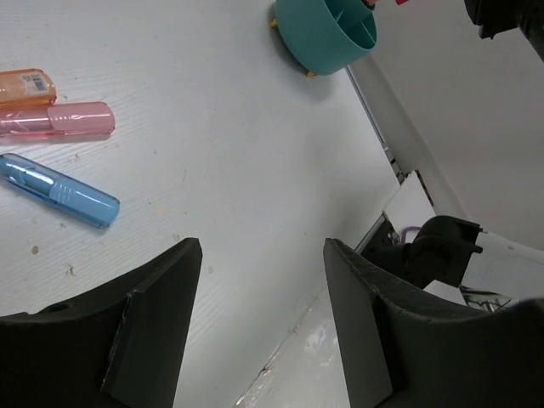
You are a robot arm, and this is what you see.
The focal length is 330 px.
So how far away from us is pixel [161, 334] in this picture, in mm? About 99 mm.
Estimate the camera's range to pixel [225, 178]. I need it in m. About 0.36 m.
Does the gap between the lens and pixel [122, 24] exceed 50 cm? No.
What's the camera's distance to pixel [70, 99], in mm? About 271 mm.
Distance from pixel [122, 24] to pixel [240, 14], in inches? About 7 in.
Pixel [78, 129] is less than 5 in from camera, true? No.
